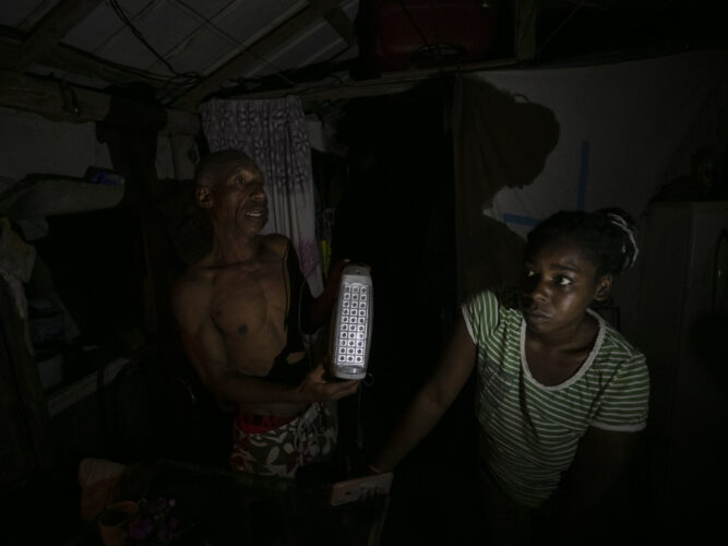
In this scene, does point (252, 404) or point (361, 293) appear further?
point (252, 404)

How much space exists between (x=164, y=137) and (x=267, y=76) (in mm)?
1002

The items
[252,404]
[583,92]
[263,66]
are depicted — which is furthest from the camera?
[263,66]

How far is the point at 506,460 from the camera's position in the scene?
1.51 meters

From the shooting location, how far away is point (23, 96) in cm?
176

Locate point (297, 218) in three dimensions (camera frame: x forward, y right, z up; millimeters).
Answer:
(3099, -582, 466)

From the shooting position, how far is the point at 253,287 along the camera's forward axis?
2018mm

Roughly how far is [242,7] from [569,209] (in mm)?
2456

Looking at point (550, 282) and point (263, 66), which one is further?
point (263, 66)

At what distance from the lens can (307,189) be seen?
10.2ft

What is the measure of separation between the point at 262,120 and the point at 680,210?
290 centimetres

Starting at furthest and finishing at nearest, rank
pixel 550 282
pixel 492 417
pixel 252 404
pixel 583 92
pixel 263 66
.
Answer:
pixel 263 66, pixel 583 92, pixel 252 404, pixel 492 417, pixel 550 282

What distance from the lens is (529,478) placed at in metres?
1.48

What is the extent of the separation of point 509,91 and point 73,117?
273 cm

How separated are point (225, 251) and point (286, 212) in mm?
1145

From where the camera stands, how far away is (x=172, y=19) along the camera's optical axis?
6.43ft

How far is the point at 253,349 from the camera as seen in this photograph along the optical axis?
1.99 metres

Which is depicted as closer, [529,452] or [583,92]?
[529,452]

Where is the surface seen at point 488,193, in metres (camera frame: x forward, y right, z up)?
(2.63, 0.88, 0.57)

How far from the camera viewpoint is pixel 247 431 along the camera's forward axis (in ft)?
6.40

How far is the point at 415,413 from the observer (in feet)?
4.96

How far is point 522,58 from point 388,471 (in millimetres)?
2638

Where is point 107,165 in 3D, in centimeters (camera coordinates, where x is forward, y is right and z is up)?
(237, -174, 73)
